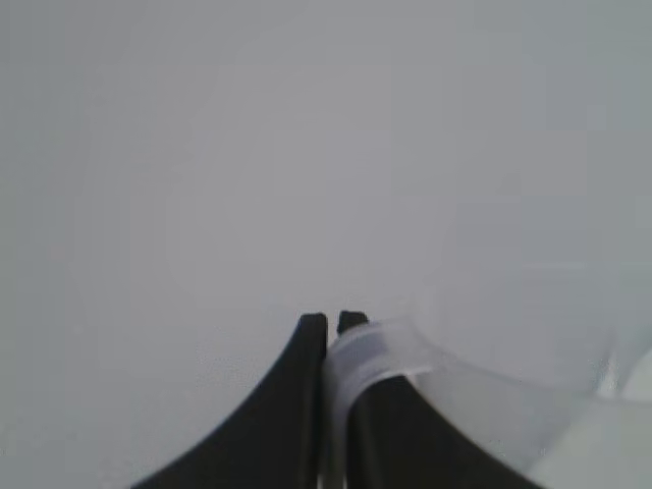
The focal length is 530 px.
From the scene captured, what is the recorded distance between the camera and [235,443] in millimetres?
70

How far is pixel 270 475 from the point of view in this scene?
0.062 metres

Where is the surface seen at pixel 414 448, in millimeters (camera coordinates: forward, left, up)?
(69, -11, -29)

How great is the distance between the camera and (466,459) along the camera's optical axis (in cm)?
6.7

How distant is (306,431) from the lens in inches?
2.94

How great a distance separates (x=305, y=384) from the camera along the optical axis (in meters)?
0.088

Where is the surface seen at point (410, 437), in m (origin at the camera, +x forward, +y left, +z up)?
(0.072, -0.011, -0.029)

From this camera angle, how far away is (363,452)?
6.9 centimetres

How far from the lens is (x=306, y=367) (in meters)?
0.094

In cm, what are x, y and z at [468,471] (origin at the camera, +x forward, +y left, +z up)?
(6.4, -1.6, -2.9)

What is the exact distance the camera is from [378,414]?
0.079 m

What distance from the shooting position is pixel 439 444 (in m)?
0.071
